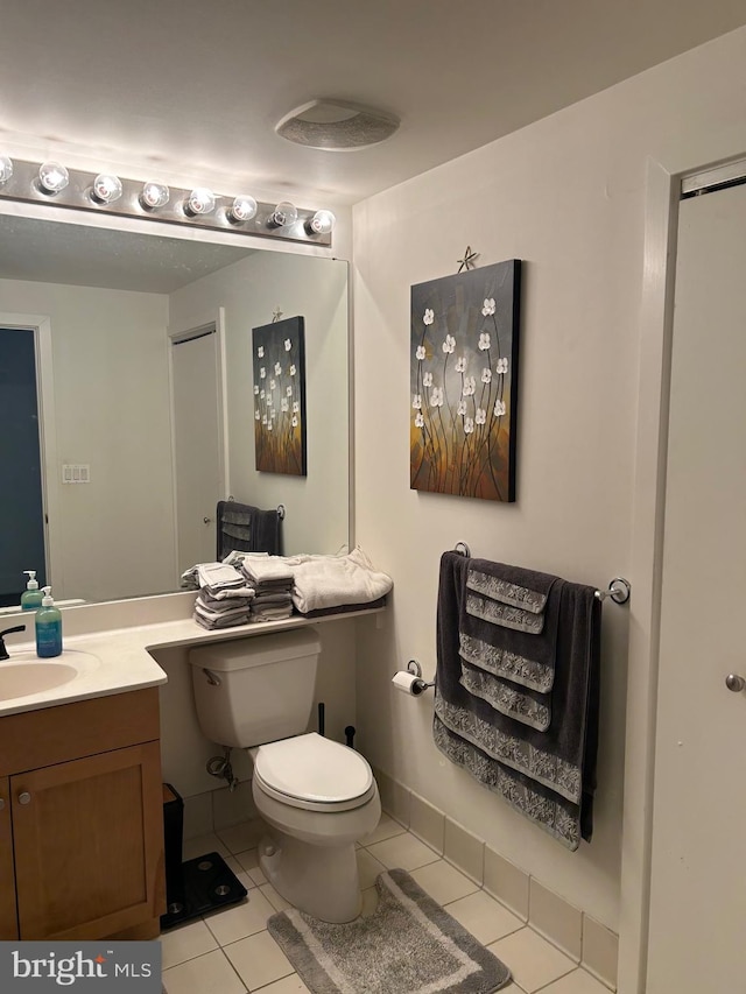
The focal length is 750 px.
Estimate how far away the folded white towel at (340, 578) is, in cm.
265.4
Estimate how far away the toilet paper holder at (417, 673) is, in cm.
262.7
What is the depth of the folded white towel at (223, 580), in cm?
246.5
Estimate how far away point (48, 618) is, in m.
2.16
